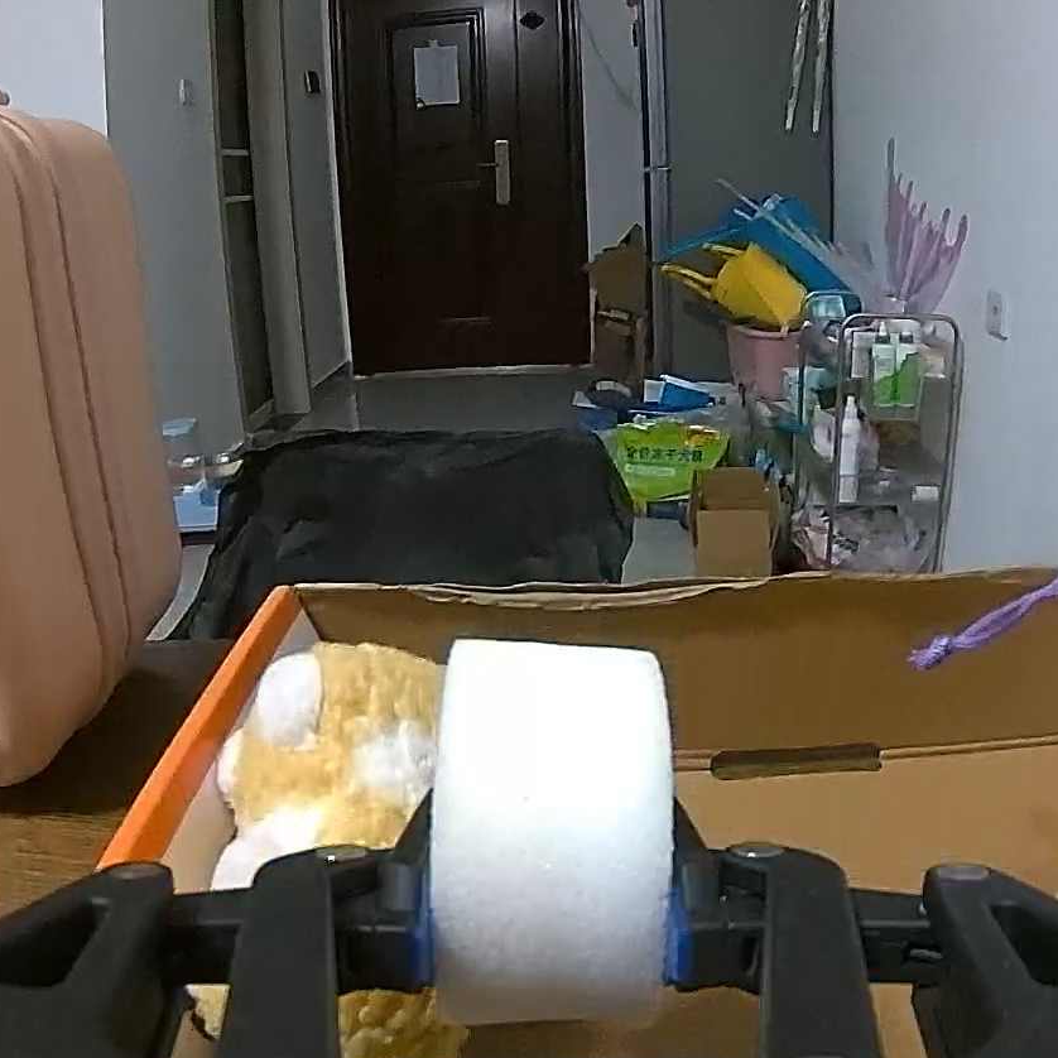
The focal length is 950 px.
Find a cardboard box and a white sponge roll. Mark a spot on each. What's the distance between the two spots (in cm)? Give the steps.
Cardboard box: at (735, 508), depth ≈ 195.4 cm
White sponge roll: at (553, 798), depth ≈ 11.3 cm
Gap across the image ≈ 42.1 cm
Depth gap = 195.4 − 11.3 = 184.1 cm
Straight-line distance = √(gap across the image² + depth gap²) = √(42.1² + 184.1²) = 188.9 cm
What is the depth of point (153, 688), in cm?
36.6
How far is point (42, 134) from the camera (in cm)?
26.1
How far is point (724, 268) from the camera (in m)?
2.38
